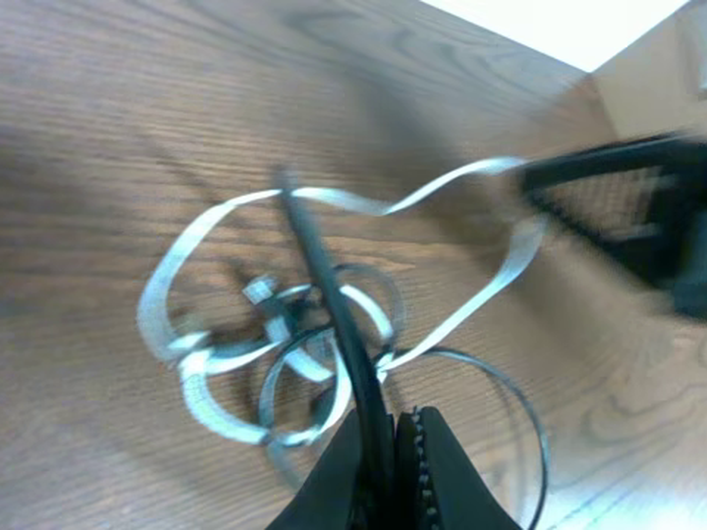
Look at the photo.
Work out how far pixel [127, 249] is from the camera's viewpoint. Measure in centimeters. Close to 28.4 cm.
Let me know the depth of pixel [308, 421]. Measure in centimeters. 30.7 cm or so.
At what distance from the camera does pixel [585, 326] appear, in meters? Roughly 0.544 m.
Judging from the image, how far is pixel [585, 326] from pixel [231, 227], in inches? About 16.8 in, straight-line.
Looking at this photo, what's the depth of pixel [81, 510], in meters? It's roughly 0.230 m from the lens.
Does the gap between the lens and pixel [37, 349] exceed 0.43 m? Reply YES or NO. NO.
